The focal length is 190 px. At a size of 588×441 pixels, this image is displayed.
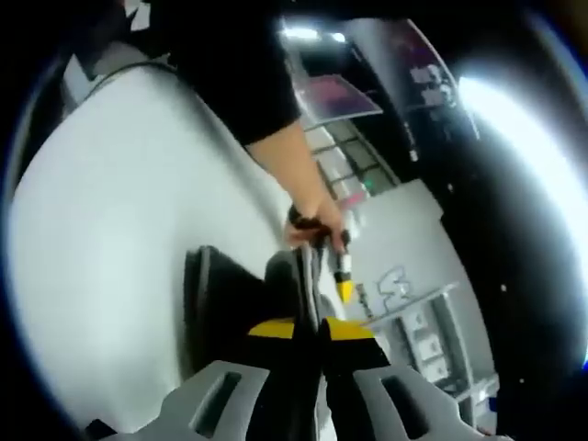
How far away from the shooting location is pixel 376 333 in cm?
200.5

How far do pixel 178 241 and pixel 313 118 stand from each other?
48.4cm

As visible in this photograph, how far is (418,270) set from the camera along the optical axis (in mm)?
2446

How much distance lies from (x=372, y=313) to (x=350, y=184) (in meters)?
2.477

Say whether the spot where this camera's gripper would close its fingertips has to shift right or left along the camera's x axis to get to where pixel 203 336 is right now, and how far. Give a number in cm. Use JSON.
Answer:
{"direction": "left", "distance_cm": 7.6}

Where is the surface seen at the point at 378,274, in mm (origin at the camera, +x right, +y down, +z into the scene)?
(1012, 621, 2589)

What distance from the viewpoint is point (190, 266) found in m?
0.121

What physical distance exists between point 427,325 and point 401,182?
253.6cm

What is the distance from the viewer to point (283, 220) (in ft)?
1.581

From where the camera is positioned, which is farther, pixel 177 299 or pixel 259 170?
pixel 259 170

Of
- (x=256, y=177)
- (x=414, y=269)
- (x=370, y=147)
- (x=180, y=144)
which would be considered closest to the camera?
(x=180, y=144)

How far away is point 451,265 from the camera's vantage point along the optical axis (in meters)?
2.317

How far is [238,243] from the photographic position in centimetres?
20.4

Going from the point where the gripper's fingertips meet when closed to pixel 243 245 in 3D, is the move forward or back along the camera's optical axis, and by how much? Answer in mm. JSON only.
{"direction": "forward", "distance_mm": 89}

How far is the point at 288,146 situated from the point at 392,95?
0.501 metres

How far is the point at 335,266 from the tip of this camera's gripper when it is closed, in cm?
21.0

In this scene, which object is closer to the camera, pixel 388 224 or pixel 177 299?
pixel 177 299

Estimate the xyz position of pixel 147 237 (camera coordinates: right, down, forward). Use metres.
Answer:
(-0.096, 0.004, 0.089)

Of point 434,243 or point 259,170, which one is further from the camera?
point 434,243

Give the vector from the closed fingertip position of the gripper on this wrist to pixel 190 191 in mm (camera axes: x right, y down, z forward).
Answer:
(-114, -90, 22)

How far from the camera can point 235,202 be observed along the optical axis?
0.785 ft

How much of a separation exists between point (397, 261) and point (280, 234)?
2599 mm

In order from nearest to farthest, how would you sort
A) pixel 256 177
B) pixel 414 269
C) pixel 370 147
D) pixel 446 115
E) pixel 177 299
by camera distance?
1. pixel 177 299
2. pixel 256 177
3. pixel 446 115
4. pixel 414 269
5. pixel 370 147

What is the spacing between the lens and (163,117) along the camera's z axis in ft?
0.414

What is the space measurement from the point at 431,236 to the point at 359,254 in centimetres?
116.7

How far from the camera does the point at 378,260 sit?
264.5 cm

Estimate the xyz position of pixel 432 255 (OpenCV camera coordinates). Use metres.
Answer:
(1.860, 0.378, 2.449)
